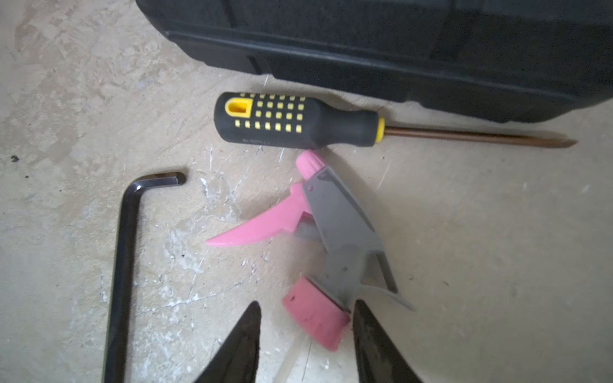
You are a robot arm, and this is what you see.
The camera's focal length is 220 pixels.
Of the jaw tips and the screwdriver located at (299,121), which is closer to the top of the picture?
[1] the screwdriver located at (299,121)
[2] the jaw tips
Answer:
1
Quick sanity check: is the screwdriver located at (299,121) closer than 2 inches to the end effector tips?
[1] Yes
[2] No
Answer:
2
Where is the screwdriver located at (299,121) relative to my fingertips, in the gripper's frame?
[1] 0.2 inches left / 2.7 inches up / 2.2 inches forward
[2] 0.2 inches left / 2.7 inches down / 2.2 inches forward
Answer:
1
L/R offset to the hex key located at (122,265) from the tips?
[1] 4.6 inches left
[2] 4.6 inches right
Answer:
1
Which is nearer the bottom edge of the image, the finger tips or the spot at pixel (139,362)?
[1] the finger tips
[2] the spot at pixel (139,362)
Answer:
2
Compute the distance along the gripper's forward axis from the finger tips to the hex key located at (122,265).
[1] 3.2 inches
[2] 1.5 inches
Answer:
2
